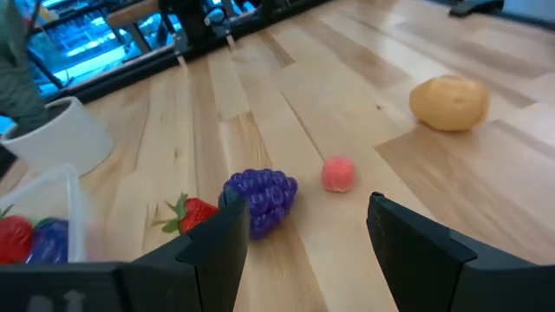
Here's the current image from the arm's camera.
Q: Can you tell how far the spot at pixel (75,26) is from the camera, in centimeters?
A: 323.8
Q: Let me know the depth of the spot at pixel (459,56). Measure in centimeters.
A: 31.0
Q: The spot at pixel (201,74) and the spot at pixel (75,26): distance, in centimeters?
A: 380.8
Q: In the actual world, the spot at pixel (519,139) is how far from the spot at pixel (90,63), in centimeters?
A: 423.4
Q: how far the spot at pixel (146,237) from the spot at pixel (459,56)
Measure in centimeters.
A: 37.3
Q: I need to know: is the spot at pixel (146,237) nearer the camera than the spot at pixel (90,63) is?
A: yes
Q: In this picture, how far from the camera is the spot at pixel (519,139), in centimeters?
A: 20.9
